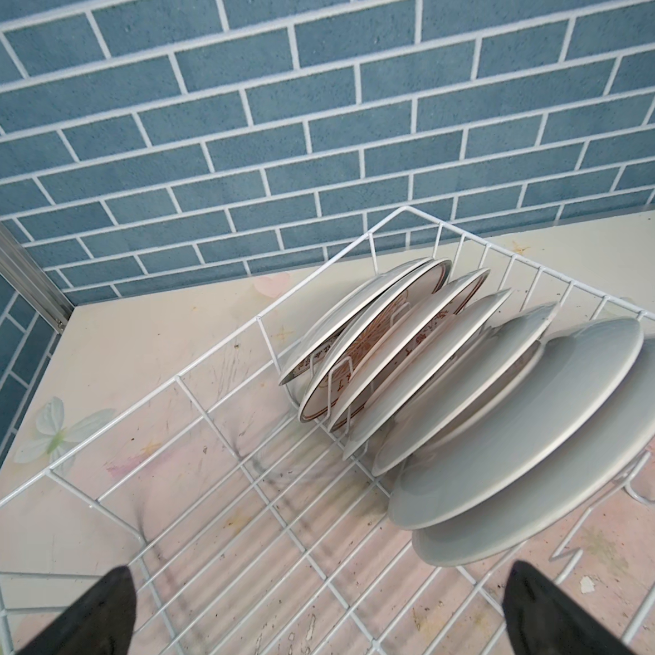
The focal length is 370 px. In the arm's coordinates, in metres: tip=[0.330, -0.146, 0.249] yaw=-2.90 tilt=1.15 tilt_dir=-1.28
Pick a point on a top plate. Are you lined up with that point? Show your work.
Top plate: pixel (448, 479)
Spot straight below the gripper: (350, 651)
Error right in the picture ≈ 0.064 m
Error up in the picture ≈ 0.063 m
Picture right, in the arm's axes = (cos(yaw), sin(yaw)) = (cos(-2.90), sin(-2.90)) = (-0.971, -0.239)
Picture up, in the arm's axes = (-sin(yaw), cos(yaw)) = (0.239, -0.971)
Move = error right × picture right + error up × picture up = 0.064 × (-0.971, -0.239) + 0.063 × (0.239, -0.971) = (-0.047, -0.076) m
Goal = tip + move = (0.330, -0.146) + (-0.047, -0.076) = (0.283, -0.222) m
Distance to move = √((-0.047)² + (-0.076)²) = 0.089 m
Lined up (within 0.02 m)? 0.089 ≥ 0.02, so no
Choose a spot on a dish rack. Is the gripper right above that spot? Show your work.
Dish rack: pixel (199, 560)
Spot straight below the gripper: (350, 651)
Error right in the picture ≈ -0.130 m
Error up in the picture ≈ 0.064 m
Picture right, in the arm's axes = (cos(yaw), sin(yaw)) = (cos(-2.90), sin(-2.90)) = (-0.971, -0.239)
Picture up, in the arm's axes = (-sin(yaw), cos(yaw)) = (0.239, -0.971)
Move = error right × picture right + error up × picture up = -0.130 × (-0.971, -0.239) + 0.064 × (0.239, -0.971) = (0.142, -0.031) m
Goal = tip + move = (0.330, -0.146) + (0.142, -0.031) = (0.472, -0.177) m
Distance to move = √(0.142² + (-0.031)²) = 0.145 m
Lined up (within 0.02 m)? 0.145 ≥ 0.02, so no
